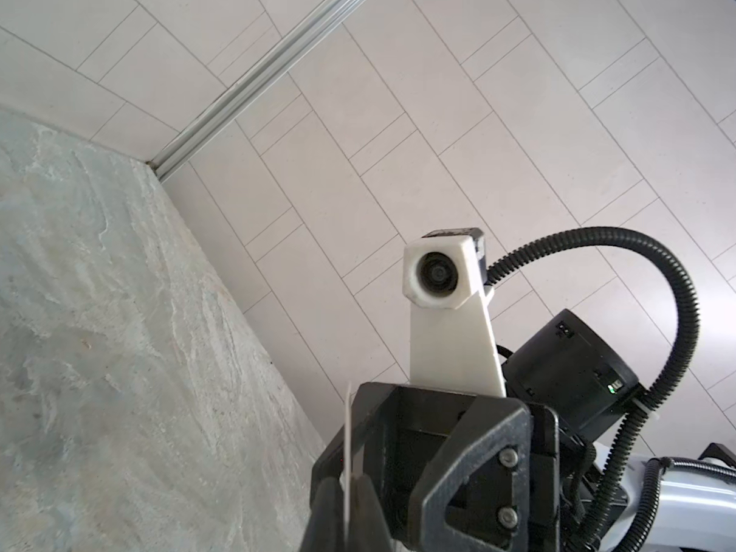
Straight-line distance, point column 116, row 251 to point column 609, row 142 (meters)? 0.776
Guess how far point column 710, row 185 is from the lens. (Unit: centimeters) 69.2
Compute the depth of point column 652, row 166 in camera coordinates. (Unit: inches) 27.6
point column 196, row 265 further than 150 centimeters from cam no
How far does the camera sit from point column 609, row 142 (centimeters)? 70.8
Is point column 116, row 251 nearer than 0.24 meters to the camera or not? no
